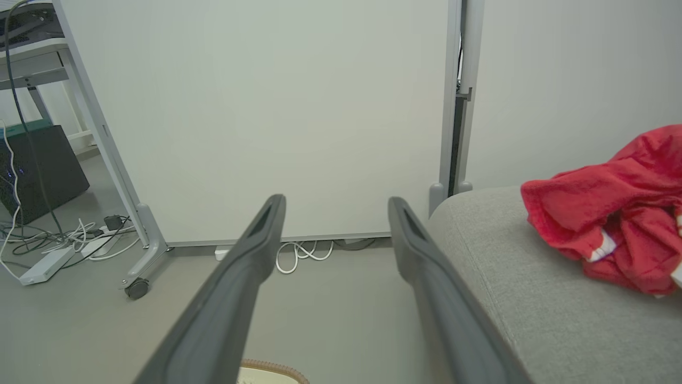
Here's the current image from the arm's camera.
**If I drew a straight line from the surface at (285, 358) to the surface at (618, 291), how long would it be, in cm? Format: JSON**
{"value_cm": 60.4}

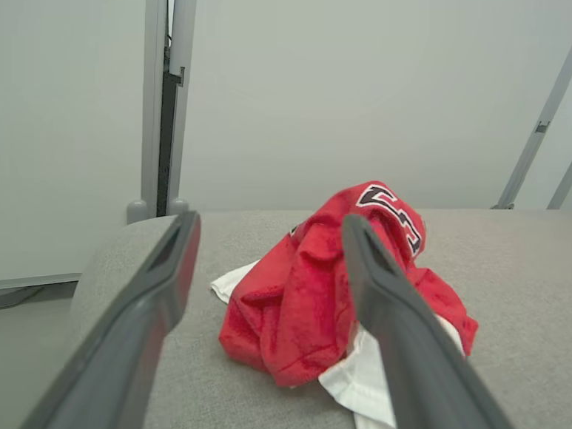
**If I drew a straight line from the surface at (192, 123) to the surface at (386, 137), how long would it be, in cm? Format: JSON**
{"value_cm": 48.4}

